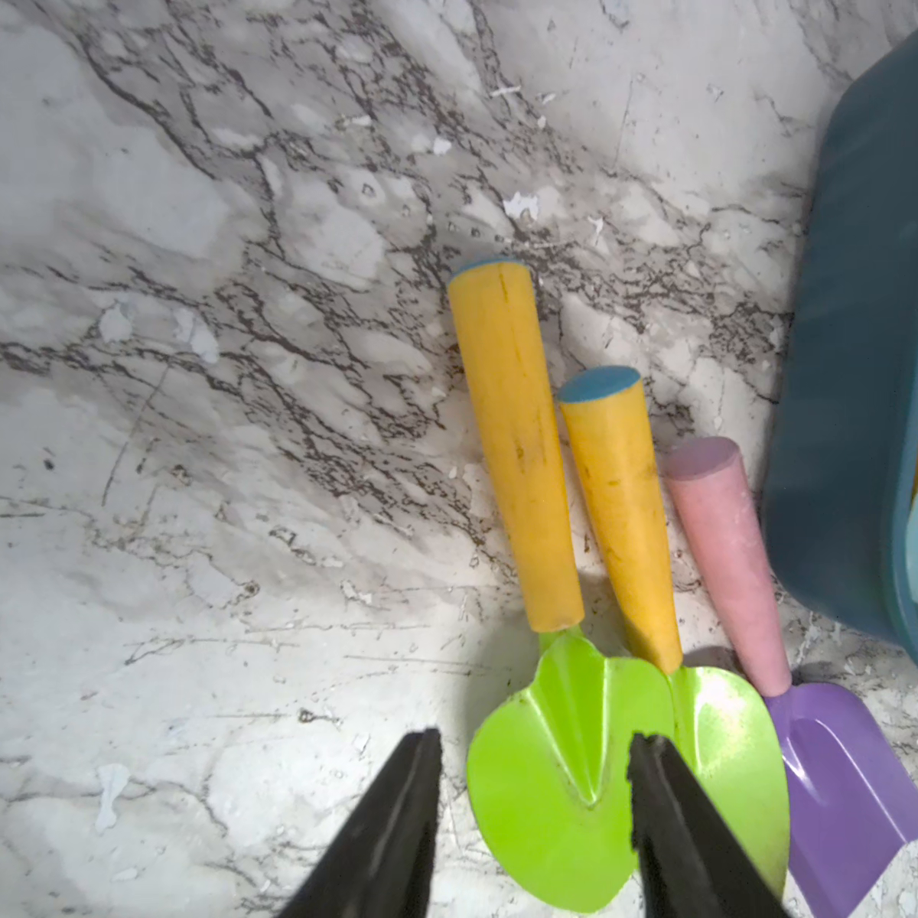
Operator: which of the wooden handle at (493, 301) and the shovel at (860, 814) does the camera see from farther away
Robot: shovel
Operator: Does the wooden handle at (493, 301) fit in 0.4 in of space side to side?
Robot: Nope.
